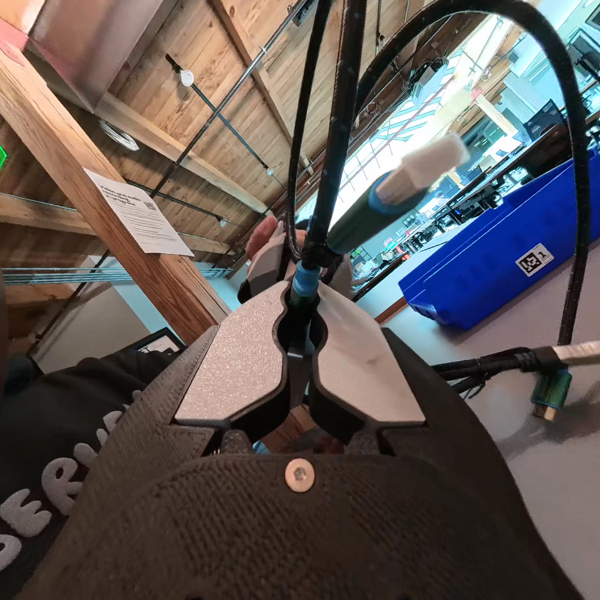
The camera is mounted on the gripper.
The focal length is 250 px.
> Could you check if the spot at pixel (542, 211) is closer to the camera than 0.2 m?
No.
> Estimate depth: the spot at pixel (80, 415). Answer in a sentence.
It's about 0.34 m away.
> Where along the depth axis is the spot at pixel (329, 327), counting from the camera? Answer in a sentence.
It's 0.09 m away.
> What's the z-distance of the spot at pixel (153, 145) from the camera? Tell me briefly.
Close to 2.47 m.
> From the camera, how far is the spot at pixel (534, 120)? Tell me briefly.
Roughly 3.09 m from the viewpoint.
